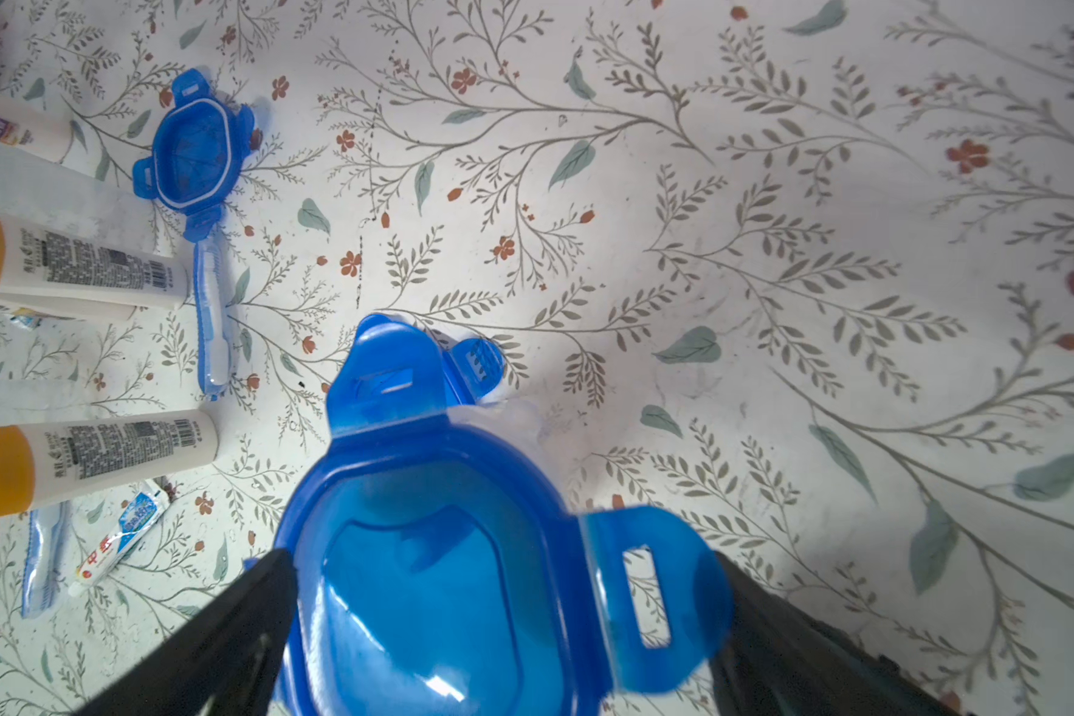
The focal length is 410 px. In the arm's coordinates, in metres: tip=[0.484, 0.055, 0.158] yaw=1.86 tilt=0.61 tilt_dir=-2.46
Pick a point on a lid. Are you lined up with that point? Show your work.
Lid: pixel (465, 608)
Spot straight below the gripper: (498, 576)
Error right in the image ~ -0.006 m
Error up in the image ~ -0.007 m
Image right, in the arm's axes = (cos(yaw), sin(yaw)) = (cos(1.86), sin(1.86)) = (-0.285, 0.958)
Image up, in the arm's axes = (-sin(yaw), cos(yaw)) = (-0.958, -0.285)
Move = error right * image right + error up * image up = -0.006 * (-0.285, 0.958) + (-0.007) * (-0.958, -0.285) = (0.008, -0.004) m
Target = tip + move = (0.484, 0.055) + (0.008, -0.004) = (0.492, 0.051) m
Length of the move = sqrt(0.008**2 + (-0.004)**2) = 0.009 m
Lined up (within 0.02 m)? 0.009 < 0.02, so yes
